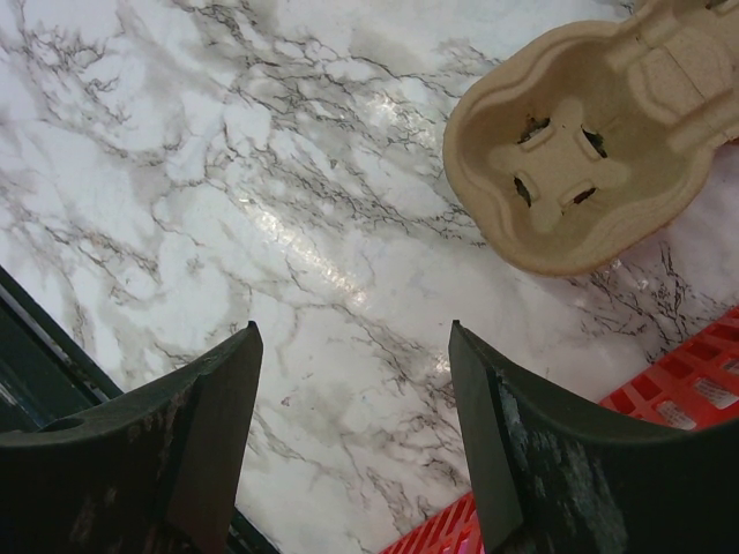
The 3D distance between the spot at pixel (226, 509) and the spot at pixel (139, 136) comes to 34.0 cm.
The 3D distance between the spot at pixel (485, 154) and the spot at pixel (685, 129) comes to 9.1 cm.
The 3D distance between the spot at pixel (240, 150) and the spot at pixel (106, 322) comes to 19.9 cm.
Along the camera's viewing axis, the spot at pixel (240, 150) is 33.8 cm out.
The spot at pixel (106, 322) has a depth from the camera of 39.6 cm.
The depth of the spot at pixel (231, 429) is 11.7 cm.
